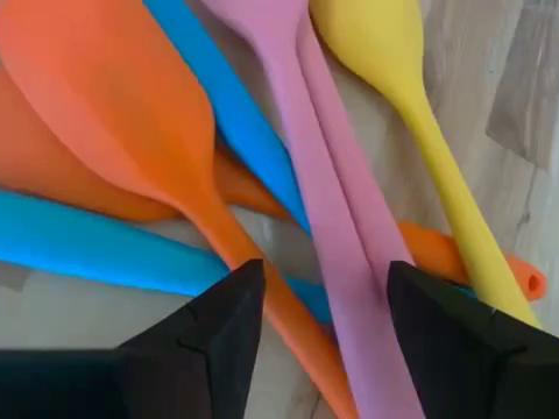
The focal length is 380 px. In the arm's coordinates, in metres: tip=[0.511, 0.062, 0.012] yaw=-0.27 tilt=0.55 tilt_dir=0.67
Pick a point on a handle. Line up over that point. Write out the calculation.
Handle: at (51, 238)
Where the gripper would land: (323, 276)
Error right in the image ≈ -0.074 m
Error up in the image ≈ 0.011 m
Image right, in the arm's axes = (cos(yaw), sin(yaw)) = (cos(-0.27), sin(-0.27)) = (0.964, -0.267)
Image up, in the arm's axes = (-sin(yaw), cos(yaw)) = (0.267, 0.964)
Move = error right × image right + error up × image up = -0.074 × (0.964, -0.267) + 0.011 × (0.267, 0.964) = (-0.068, 0.030) m
Target = tip + move = (0.511, 0.062) + (-0.068, 0.030) = (0.443, 0.092) m
Distance to move = √((-0.068)² + 0.030²) = 0.074 m
Lined up to begin with (within 0.02 m)? 0.074 ≥ 0.02, so no
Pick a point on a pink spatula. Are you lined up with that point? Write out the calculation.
Pink spatula: at (263, 19)
Where the gripper would land: (323, 276)
Error right in the image ≈ -0.018 m
Error up in the image ≈ 0.079 m
Image right, in the arm's axes = (cos(yaw), sin(yaw)) = (cos(-0.27), sin(-0.27)) = (0.964, -0.267)
Image up, in the arm's axes = (-sin(yaw), cos(yaw)) = (0.267, 0.964)
Move = error right × image right + error up × image up = -0.018 × (0.964, -0.267) + 0.079 × (0.267, 0.964) = (0.004, 0.081) m
Target = tip + move = (0.511, 0.062) + (0.004, 0.081) = (0.515, 0.143) m
Distance to move = √(0.004² + 0.081²) = 0.081 m
Lined up (within 0.02 m)? 0.081 ≥ 0.02, so no
